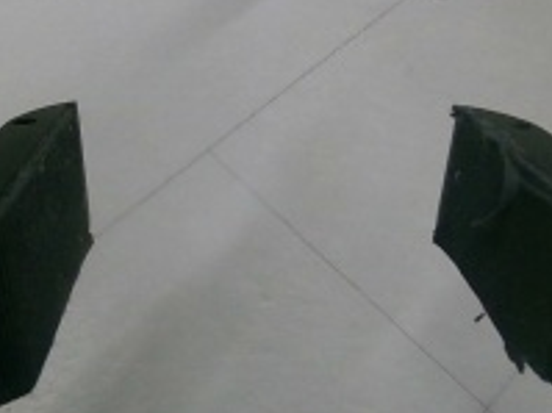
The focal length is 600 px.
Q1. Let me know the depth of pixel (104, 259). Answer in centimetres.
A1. 14.7

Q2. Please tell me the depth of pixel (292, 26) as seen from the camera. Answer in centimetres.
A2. 18.7

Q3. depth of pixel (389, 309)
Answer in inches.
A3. 5.9

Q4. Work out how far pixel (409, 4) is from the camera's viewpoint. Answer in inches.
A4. 7.6

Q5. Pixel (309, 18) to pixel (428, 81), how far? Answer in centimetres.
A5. 4.2

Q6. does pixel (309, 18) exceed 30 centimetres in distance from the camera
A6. No

